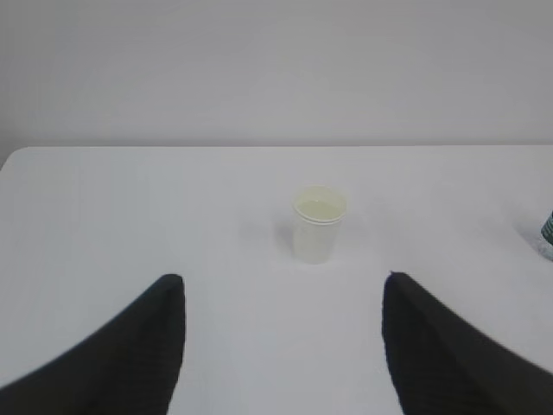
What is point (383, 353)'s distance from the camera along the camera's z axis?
1.477ft

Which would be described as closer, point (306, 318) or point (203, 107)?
point (306, 318)

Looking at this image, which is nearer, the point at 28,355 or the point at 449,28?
the point at 28,355

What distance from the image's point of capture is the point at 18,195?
1.995 feet

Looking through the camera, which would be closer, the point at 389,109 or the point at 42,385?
the point at 42,385

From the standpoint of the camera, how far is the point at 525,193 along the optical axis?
72.2cm

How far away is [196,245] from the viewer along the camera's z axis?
21.93 inches

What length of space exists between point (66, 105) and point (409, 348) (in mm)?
753

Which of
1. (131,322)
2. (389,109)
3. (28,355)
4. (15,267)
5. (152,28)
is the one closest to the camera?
(131,322)

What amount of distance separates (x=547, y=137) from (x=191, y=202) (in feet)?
2.378

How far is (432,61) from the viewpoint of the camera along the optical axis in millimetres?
730

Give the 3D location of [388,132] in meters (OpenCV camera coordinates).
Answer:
(0.216, -0.117, 0.823)

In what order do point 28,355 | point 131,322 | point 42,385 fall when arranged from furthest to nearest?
point 28,355 → point 131,322 → point 42,385

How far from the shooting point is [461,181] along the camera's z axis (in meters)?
0.737

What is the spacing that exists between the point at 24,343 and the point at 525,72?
0.850 metres

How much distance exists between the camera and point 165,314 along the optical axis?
0.331ft

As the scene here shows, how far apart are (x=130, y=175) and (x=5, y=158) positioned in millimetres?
280

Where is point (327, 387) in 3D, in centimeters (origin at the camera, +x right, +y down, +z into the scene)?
(5.0, 18.8, 41.5)

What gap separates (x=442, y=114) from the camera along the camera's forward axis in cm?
80.7

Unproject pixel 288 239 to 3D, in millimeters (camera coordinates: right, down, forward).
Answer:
(16, 63, 582)

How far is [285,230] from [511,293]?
0.296m

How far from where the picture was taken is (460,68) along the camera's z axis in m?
0.744

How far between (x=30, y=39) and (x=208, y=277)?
1.496 ft
